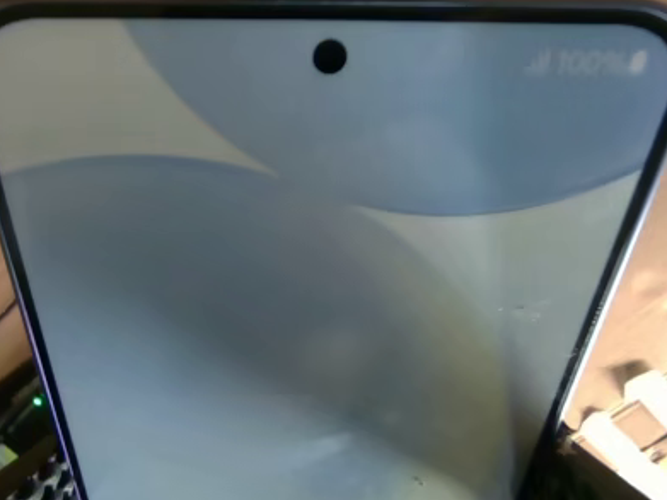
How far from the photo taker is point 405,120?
0.217 ft

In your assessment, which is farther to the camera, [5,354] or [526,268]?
[5,354]

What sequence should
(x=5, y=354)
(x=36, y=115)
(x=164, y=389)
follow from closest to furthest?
1. (x=36, y=115)
2. (x=164, y=389)
3. (x=5, y=354)

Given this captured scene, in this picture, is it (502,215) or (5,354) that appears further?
(5,354)

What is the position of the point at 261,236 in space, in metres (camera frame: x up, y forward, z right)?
(0.002, 0.072, -0.009)

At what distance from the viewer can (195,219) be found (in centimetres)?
7.0

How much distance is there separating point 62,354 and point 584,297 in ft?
0.244

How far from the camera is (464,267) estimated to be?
7.6 centimetres

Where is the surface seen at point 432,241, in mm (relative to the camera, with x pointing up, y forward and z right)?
(1, 74, 13)

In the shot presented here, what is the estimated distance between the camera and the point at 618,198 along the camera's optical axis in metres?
0.073

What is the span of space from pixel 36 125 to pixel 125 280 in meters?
0.023

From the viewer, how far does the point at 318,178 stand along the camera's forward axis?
68mm

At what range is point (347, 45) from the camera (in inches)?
2.42

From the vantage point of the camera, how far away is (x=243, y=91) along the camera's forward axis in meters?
0.063

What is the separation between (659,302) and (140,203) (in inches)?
39.52

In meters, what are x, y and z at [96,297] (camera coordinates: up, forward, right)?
(-0.007, 0.073, -0.033)

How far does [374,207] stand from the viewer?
7.1 centimetres

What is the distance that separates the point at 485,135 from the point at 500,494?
0.063 meters

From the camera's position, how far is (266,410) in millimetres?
85

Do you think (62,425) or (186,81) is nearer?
(186,81)

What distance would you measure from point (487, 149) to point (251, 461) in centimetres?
6.1

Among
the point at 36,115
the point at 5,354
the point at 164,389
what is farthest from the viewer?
the point at 5,354
